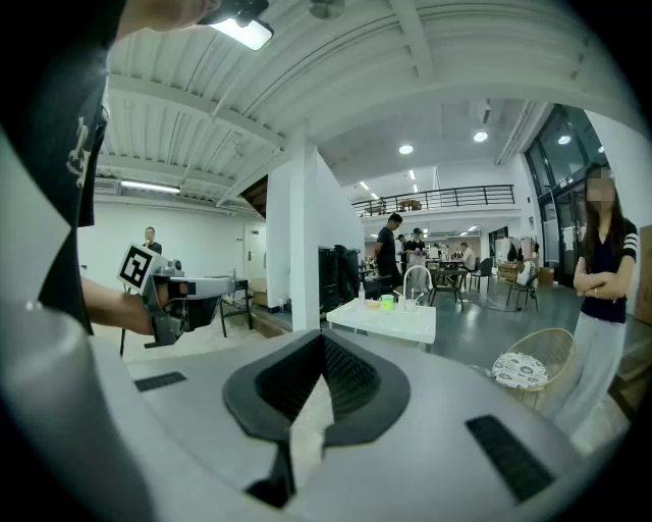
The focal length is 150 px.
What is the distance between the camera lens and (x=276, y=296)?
2.37 meters

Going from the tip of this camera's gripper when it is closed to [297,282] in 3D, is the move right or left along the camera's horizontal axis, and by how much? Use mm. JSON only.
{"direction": "left", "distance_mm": 281}

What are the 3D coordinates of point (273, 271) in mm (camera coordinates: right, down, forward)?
(-807, 223, 2340)

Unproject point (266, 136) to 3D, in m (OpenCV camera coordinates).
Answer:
(-0.760, -1.577, 1.626)

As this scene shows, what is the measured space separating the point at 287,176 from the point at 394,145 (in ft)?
18.62

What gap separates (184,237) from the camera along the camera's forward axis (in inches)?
130.41

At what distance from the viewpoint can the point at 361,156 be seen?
6440 millimetres

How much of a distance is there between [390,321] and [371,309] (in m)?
0.28

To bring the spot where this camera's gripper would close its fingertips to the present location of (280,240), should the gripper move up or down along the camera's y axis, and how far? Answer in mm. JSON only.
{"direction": "up", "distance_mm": 333}

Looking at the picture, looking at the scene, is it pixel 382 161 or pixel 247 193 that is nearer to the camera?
pixel 247 193

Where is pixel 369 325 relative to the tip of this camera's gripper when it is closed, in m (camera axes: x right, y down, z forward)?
(0.277, 0.363, 0.769)

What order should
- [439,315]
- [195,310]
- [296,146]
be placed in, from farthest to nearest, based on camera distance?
[439,315] → [296,146] → [195,310]

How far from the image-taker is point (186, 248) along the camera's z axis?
3.35 m

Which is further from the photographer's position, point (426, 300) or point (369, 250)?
point (369, 250)

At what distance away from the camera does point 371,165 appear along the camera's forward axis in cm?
669.1

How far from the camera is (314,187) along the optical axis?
1694mm

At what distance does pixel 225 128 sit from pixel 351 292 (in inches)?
109.94

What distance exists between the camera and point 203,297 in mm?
194

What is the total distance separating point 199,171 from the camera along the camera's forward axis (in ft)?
7.34

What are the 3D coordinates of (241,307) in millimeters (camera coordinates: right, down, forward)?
(-1424, 857, 2392)

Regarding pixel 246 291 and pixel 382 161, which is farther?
pixel 382 161

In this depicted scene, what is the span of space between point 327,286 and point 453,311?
82.40 inches

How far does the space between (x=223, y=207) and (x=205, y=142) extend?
90.69 inches

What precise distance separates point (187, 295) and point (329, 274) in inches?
83.12

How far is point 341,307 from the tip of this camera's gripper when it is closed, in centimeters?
117.4

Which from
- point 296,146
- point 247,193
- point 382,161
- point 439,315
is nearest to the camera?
point 296,146

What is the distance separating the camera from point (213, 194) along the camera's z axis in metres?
3.33
